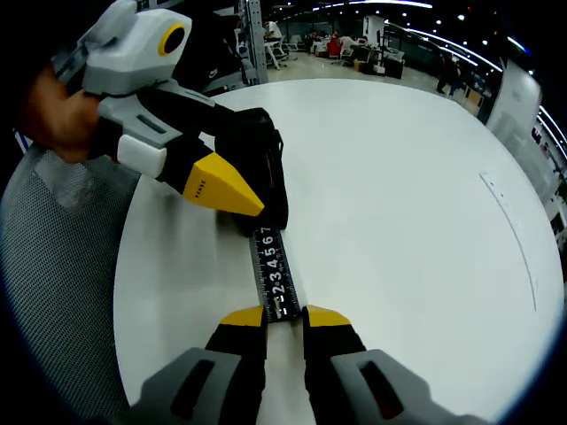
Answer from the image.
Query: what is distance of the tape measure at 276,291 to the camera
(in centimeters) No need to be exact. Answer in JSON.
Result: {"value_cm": 12}
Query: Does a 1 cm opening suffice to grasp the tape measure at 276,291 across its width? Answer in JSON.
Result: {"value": false}
